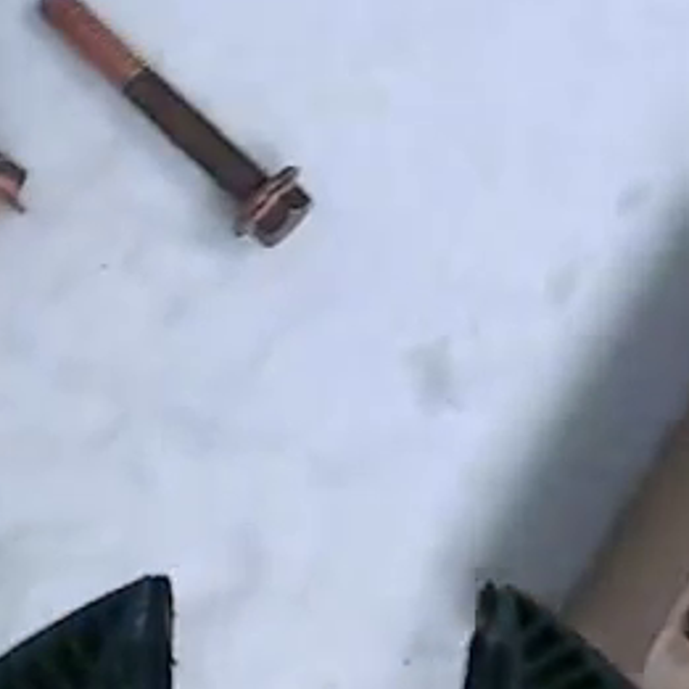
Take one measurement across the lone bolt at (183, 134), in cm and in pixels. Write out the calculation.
Real size ≈ 7.1 cm
Edges: (42, 20), (296, 226)
Apparent size = √((296 − 42)² + (226 − 20)²) = 327 px
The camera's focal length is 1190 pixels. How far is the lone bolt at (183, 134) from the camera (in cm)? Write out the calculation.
Depth = focal length × real size ÷ apparent size = 1190 × 7.1 ÷ 327 = 25.8 cm
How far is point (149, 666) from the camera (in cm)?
12.2
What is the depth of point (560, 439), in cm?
26.5
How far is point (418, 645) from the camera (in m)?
0.26
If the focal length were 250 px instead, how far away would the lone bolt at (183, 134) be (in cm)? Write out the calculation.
Depth = focal length × real size ÷ apparent size = 250 × 7.1 ÷ 327 = 5.4 cm
